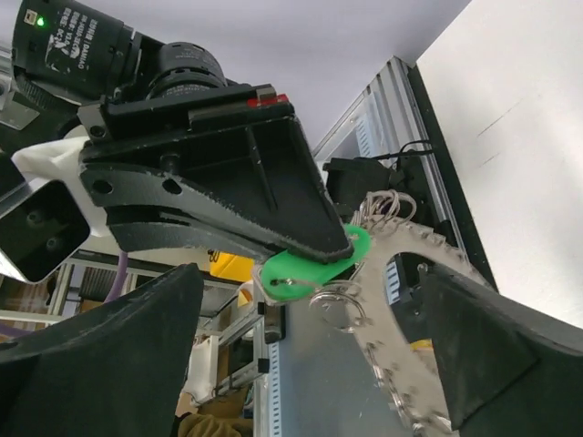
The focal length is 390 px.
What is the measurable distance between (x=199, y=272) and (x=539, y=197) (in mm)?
380

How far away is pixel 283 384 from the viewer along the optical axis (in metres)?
0.76

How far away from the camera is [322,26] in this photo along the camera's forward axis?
0.64m

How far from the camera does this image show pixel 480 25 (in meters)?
0.52

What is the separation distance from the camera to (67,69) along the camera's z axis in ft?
0.73

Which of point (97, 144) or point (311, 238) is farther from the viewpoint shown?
point (97, 144)

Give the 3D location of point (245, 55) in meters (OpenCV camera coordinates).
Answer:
(-0.079, -0.282, 0.690)

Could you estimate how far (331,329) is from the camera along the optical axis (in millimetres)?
663

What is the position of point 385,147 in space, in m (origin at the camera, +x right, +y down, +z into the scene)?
(0.155, -0.117, 0.635)

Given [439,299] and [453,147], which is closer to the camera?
[439,299]

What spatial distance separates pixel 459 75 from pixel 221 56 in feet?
1.30

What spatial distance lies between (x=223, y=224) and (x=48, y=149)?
100mm

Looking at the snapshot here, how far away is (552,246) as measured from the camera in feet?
1.19

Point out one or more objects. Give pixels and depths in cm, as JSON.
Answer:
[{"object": "green tag", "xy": [311, 264], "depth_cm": 15.3}]

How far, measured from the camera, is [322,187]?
17.0 centimetres

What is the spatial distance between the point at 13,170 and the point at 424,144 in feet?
1.64

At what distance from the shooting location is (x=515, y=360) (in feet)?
0.25

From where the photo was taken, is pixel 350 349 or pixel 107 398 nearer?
pixel 107 398
